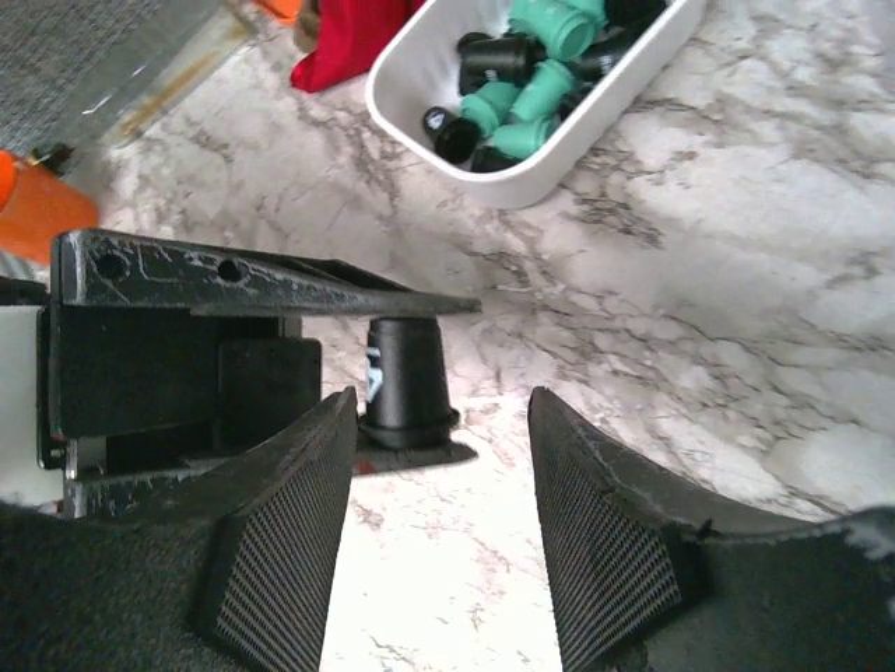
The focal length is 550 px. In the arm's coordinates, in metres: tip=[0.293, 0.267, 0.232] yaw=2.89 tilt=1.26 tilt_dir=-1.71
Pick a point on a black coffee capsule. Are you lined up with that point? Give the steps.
Black coffee capsule: at (406, 371)
Spot straight below the gripper: (556, 485)
Error right in the picture ≈ -0.017 m
Error up in the picture ≈ 0.017 m
Picture right, in the arm's axes = (cos(yaw), sin(yaw)) = (cos(2.89), sin(2.89)) = (-0.969, 0.249)
Picture up, in the arm's axes = (-sin(yaw), cos(yaw)) = (-0.249, -0.969)
Move = error right × picture right + error up × picture up = -0.017 × (-0.969, 0.249) + 0.017 × (-0.249, -0.969) = (0.012, -0.021) m
Target = tip + move = (0.293, 0.267) + (0.012, -0.021) = (0.305, 0.246) m
Distance to move = √(0.012² + (-0.021)²) = 0.024 m
Lined up (within 0.02 m)? 0.024 ≥ 0.02, so no
